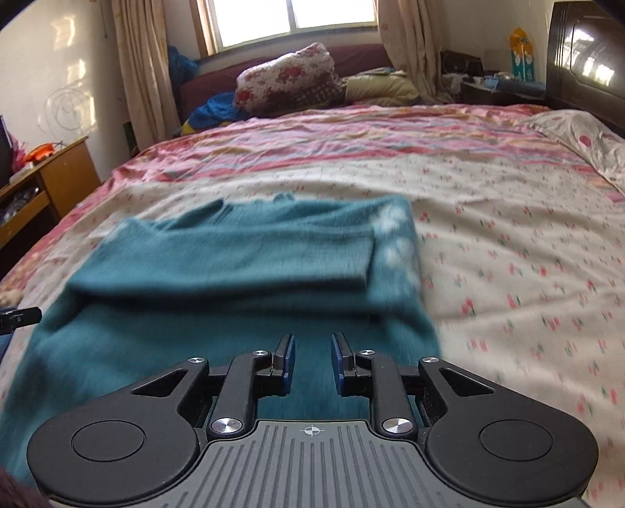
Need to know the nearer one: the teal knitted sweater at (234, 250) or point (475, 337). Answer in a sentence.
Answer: Depth-wise, of the teal knitted sweater at (234, 250) and point (475, 337), the nearer is point (475, 337).
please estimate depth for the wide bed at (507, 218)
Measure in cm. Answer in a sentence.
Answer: Seen from the camera, the wide bed at (507, 218) lies at a depth of 30.7 centimeters.
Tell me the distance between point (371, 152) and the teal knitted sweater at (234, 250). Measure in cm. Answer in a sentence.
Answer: The actual distance between point (371, 152) and the teal knitted sweater at (234, 250) is close to 37.8 centimeters.
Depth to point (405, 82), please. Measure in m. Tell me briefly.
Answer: Looking through the camera, point (405, 82) is about 1.247 meters away.
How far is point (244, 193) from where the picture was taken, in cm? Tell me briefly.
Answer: The z-distance from the camera to point (244, 193) is 45.5 centimeters.
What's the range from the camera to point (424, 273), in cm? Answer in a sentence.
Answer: Seen from the camera, point (424, 273) lies at a depth of 25.6 centimeters.
